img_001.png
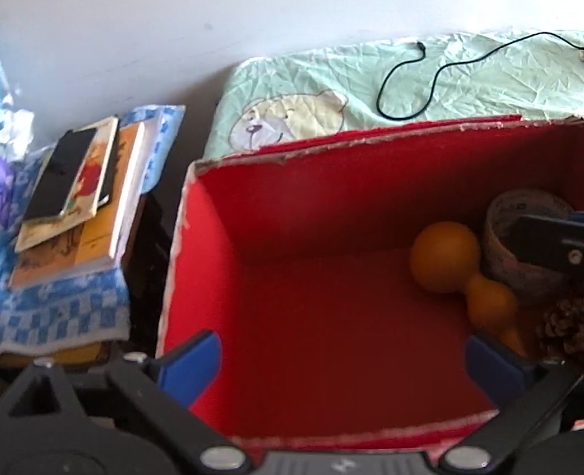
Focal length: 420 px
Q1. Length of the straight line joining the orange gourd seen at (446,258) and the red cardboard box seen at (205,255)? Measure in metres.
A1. Approx. 0.172 m

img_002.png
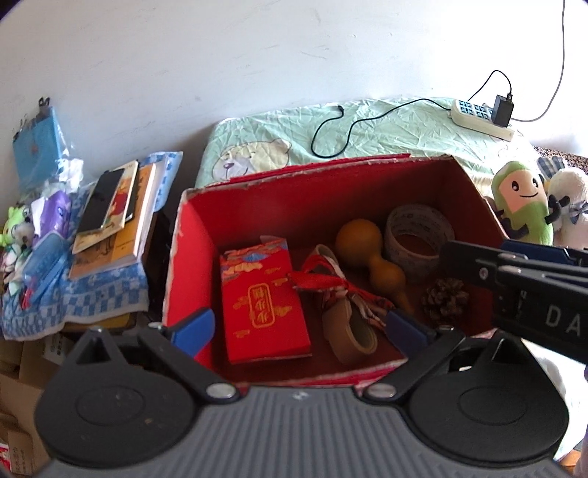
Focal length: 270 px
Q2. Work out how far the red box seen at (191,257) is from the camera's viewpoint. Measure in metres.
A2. Approx. 0.239 m

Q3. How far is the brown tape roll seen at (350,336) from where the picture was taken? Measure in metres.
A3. Approx. 0.234 m

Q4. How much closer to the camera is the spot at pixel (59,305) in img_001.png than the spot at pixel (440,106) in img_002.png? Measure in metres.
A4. 0.098 m

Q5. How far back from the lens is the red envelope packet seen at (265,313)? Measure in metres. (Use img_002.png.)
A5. Approx. 0.253 m

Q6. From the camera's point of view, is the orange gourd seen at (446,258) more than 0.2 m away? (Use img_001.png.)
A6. Yes

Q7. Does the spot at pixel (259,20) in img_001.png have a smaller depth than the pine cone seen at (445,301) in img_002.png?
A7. No

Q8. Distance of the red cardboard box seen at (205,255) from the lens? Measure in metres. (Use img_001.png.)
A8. Approx. 0.287 m

